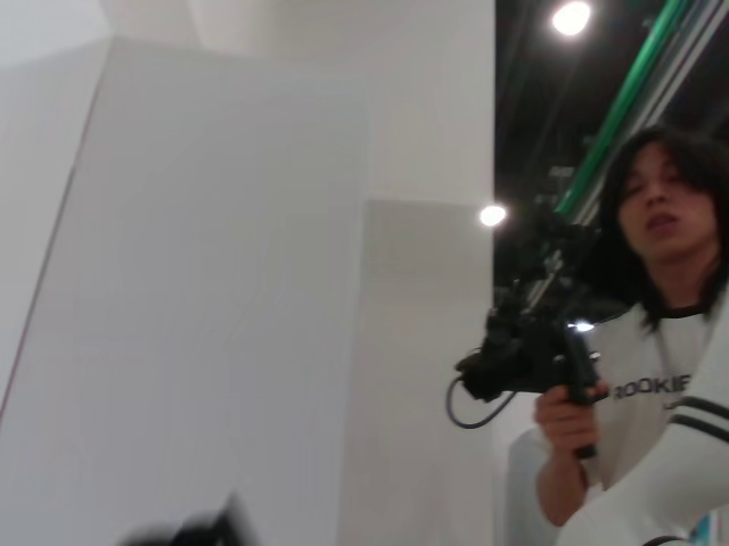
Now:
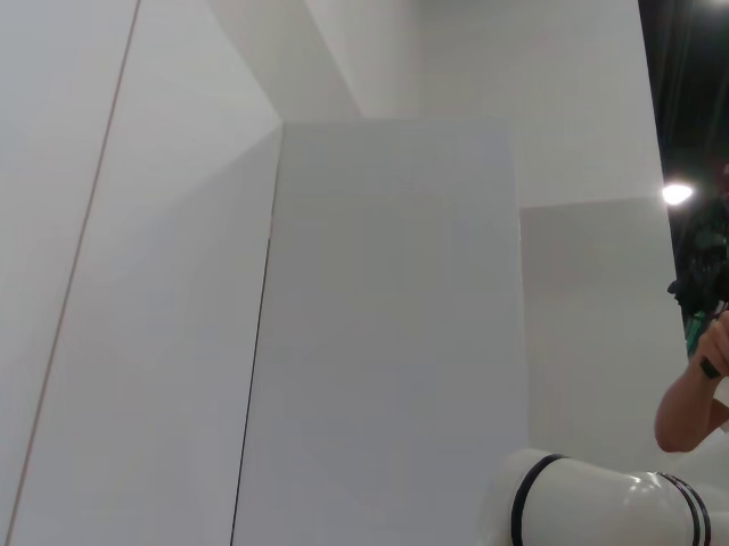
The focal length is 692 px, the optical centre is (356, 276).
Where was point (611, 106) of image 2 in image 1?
[455, 111]
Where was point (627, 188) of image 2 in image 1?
[460, 193]
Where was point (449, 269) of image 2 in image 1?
[286, 234]
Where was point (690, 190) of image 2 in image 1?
[504, 214]
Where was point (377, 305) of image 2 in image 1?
[198, 263]
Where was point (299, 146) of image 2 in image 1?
[127, 67]
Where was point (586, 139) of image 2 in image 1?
[428, 139]
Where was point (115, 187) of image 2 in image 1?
out of view
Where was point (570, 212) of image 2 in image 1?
[405, 208]
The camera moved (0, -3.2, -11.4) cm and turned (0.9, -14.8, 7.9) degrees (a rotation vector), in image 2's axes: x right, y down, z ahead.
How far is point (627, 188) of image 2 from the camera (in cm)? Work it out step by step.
In image 1: (460, 193)
Lens distortion: small
With the camera's turn undone = (460, 193) rotated by (-0.9, 14.8, -7.9) degrees = (641, 171)
Parallax in y = 171 - 188 = -17 px
Pixels from centre = 171 - 276 = -105 px
Depth = (focal length * move down - pixels from centre * move ahead) / parallax = (692 * (-3.2) - (-105) * (-11.4)) / (-17) = (-2214.4 - 1197) / (-17) = -3411.4 / (-17) = 200.7 cm
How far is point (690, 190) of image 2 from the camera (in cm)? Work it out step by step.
In image 1: (504, 214)
Lens distortion: small
With the camera's turn undone = (504, 214) rotated by (-0.9, 14.8, -7.9) degrees = (695, 185)
Parallax in x = 695 - 690 = 5 px, too small to triangulate
Estimated depth: about 411.5 cm
